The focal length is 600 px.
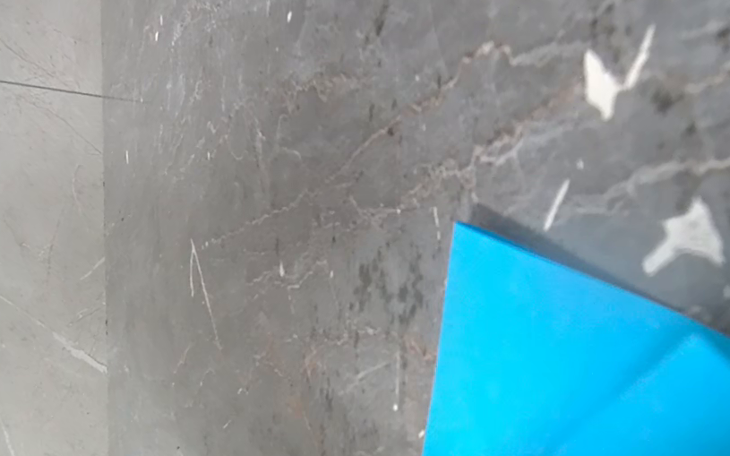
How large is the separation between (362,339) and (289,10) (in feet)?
0.313

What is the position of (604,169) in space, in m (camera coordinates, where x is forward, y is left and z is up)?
(0.080, -0.033, 0.007)

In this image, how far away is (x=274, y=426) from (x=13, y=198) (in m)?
0.548

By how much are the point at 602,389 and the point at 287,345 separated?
123 millimetres

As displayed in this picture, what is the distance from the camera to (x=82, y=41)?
2.200ft

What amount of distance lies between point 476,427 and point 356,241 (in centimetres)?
5.8

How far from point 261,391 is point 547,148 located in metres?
0.147

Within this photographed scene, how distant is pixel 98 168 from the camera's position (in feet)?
2.231

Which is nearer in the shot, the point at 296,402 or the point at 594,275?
the point at 594,275

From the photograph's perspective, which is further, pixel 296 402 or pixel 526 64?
pixel 296 402

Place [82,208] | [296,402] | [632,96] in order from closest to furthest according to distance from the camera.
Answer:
1. [632,96]
2. [296,402]
3. [82,208]

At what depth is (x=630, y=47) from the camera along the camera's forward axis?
0.255 ft

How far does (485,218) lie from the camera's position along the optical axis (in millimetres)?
103

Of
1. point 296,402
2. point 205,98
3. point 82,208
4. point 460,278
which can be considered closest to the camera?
point 460,278

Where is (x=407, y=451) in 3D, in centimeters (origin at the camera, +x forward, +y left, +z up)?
(12.5, -0.9, -4.5)

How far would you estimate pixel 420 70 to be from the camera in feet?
0.404

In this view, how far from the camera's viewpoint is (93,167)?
0.677 metres

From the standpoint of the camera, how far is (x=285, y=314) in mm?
189

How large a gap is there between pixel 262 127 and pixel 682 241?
0.516 feet

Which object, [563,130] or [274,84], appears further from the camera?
[274,84]

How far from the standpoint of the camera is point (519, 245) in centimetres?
9.5

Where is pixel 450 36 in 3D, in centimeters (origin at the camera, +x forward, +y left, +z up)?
(11.5, -1.7, 3.3)

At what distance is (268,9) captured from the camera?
0.665 feet
